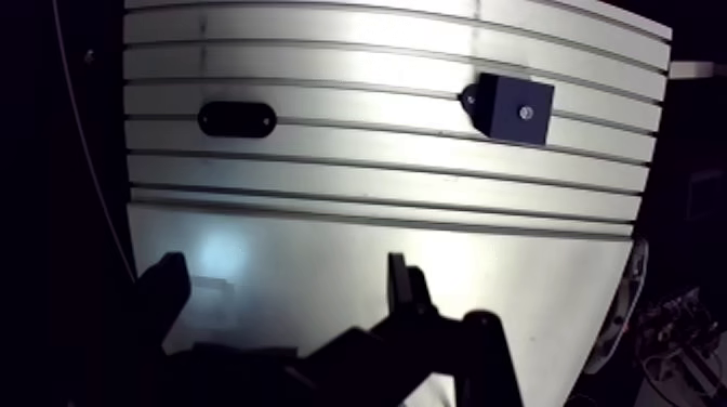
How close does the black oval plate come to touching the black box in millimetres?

Roughly 242 mm.

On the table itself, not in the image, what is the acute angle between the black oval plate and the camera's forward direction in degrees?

Roughly 82 deg.

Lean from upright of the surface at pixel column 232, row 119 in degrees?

Roughly 66 deg.

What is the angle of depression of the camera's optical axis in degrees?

Roughly 71 deg.

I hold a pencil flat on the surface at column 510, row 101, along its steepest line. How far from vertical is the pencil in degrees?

Roughly 89 deg.

